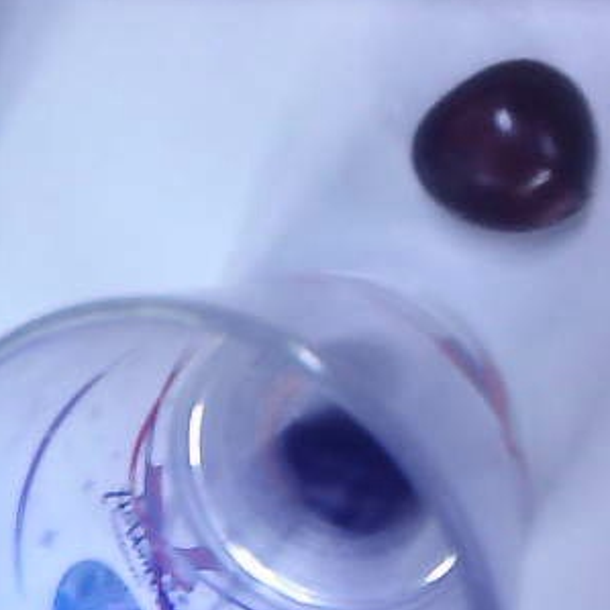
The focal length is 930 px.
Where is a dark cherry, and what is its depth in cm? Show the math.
Location: (345, 472)
Opposite edges: (301, 421), (386, 531)
Apparent size = sqrt((386 - 301)**2 + (531 - 421)**2) = 139 px
Real size ~ 2.7 cm
Depth = focal length * real size / apparent size = 930 * 2.7 / 139 = 18.1 cm
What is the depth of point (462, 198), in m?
0.164
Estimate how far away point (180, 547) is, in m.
0.188
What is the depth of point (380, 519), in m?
0.186
